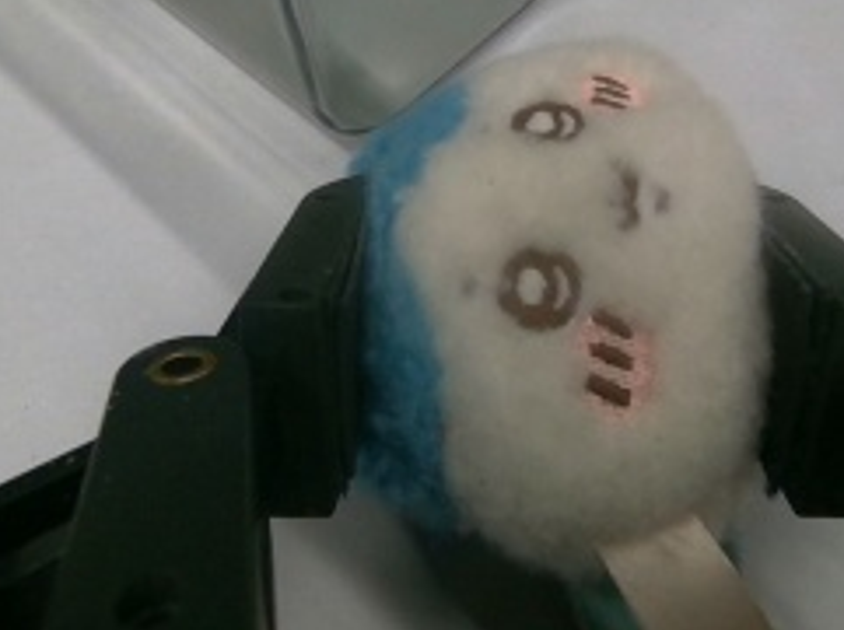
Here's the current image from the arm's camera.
Grasp planning: width of the plush toy?
a: 0.067 m
b: 0.040 m
Answer:
b
Sanity check: how long is the plush toy really?
a: 0.057 m
b: 0.100 m
Answer:
a
Compute the norm of the vector from the plush toy at (569, 365) to the pale tag at (677, 575).
a: 0.009 m
b: 0.020 m
Answer:
b
